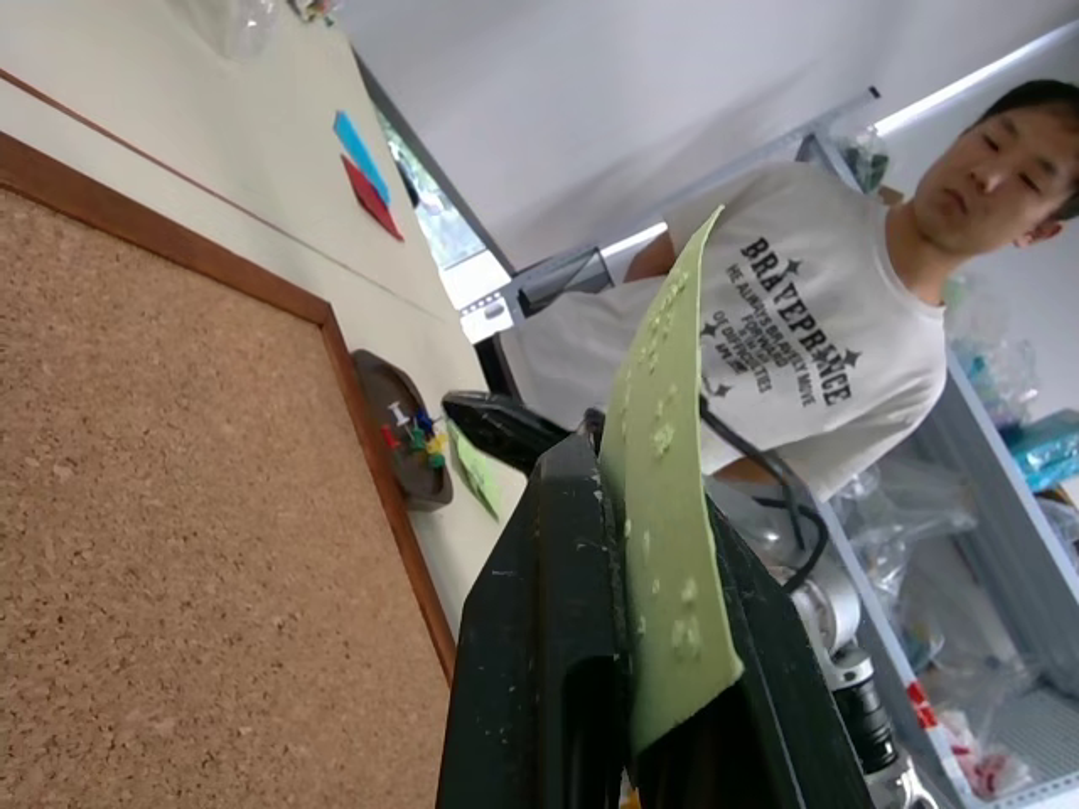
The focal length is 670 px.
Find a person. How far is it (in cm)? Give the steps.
Location: (810, 336)
Edge pixels: (749, 173), (924, 416)
Apparent span = √((924 − 749)² + (416 − 173)²) = 299 px
Actual span ≈ 41.7 cm
Distance from the camera = focal length × actual span ÷ apparent span = 670 × 41.7 ÷ 299 = 93.4 cm
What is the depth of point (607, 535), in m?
0.071
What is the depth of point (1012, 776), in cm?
122.1
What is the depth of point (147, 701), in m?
0.148
